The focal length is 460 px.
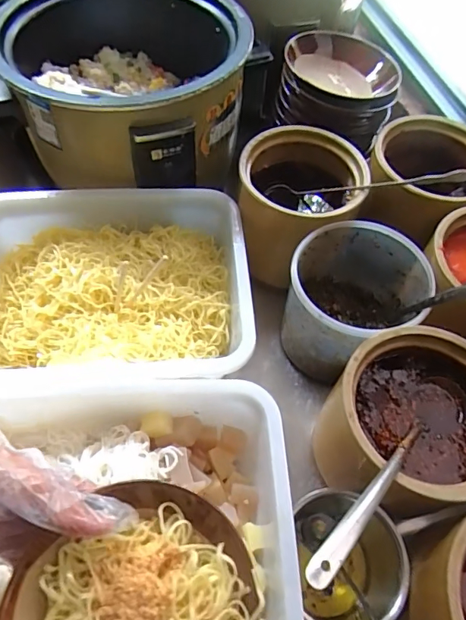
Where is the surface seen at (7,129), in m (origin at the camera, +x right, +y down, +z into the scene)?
(-0.389, -0.312, 0.790)

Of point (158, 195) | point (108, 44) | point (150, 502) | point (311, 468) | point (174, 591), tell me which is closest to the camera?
point (174, 591)

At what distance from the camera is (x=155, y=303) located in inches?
21.98

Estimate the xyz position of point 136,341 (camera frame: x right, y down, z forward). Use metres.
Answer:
(-0.110, 0.036, 0.521)

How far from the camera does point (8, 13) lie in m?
0.610

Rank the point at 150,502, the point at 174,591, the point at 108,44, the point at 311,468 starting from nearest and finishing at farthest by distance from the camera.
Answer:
1. the point at 174,591
2. the point at 150,502
3. the point at 311,468
4. the point at 108,44

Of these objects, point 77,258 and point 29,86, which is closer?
point 29,86

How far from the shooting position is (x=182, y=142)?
0.571 meters

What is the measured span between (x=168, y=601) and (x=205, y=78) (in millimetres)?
527

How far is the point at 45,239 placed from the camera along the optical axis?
0.619 m

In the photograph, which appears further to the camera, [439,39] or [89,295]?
[439,39]

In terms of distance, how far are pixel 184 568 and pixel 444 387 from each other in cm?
30.9

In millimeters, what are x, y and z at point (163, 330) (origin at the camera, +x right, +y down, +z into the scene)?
(-81, 23, 533)

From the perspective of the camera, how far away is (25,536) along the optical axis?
0.322 metres

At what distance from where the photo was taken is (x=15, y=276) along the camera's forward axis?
0.598m

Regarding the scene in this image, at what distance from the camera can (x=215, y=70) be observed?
554mm

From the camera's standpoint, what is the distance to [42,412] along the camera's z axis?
46.3 centimetres

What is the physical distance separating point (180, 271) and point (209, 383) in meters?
0.185

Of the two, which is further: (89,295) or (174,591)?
(89,295)

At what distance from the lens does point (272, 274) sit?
0.645 m

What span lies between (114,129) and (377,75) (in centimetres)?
39.4

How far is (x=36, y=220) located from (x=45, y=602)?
0.456m

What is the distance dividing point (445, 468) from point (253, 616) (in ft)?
0.734
